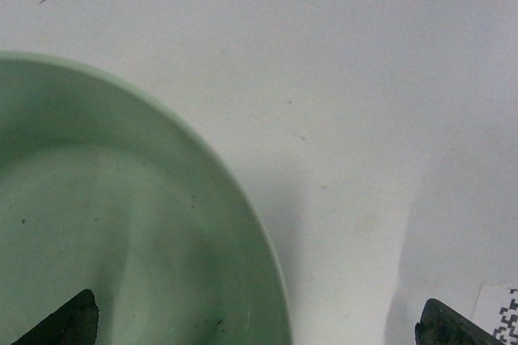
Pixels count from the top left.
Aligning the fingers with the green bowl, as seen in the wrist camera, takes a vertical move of 1.9 centimetres up.
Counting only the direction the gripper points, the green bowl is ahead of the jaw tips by 3.1 centimetres.
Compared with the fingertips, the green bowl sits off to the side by 6.1 centimetres to the left.
